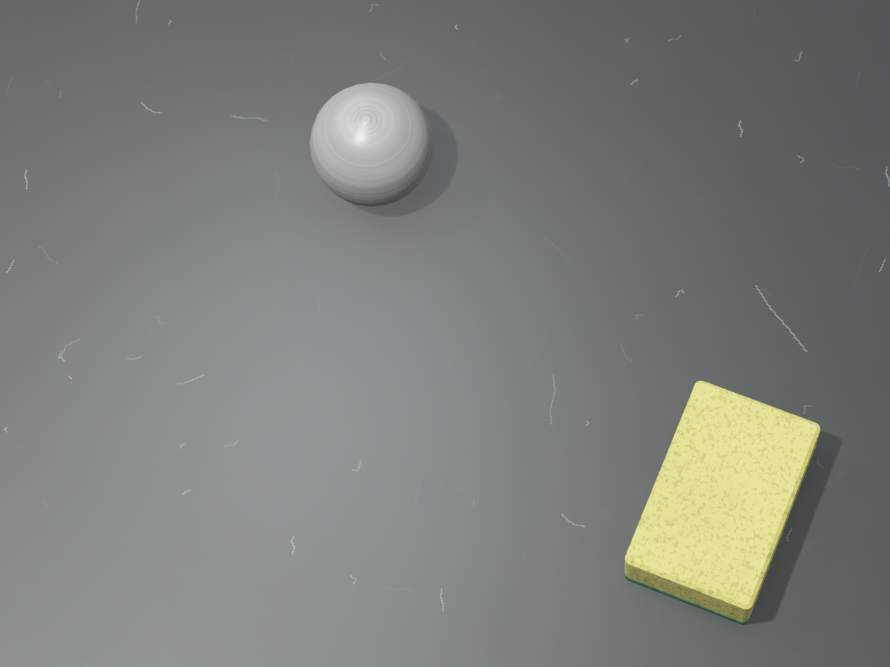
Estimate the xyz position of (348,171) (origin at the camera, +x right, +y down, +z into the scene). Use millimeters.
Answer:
(-51, -86, 1338)

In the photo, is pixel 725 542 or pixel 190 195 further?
pixel 190 195

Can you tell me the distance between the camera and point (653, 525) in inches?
50.40

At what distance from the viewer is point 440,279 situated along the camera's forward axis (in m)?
1.37

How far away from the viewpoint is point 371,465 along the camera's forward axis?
1.34 m

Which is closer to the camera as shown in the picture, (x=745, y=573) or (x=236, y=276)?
(x=745, y=573)

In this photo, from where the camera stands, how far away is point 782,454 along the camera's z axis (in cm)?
128.8

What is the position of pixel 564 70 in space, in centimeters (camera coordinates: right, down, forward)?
(6.7, -14.7, 140.9)

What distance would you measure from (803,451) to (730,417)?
0.134 feet

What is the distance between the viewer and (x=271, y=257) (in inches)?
54.43

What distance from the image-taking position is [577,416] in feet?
4.40

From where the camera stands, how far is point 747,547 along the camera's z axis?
1273 mm

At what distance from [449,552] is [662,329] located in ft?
0.55

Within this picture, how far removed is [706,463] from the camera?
1.29 meters

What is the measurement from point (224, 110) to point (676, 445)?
0.33m

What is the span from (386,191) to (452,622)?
0.23 m

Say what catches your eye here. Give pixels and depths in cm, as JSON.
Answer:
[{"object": "ball", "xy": [371, 144], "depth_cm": 133.1}]
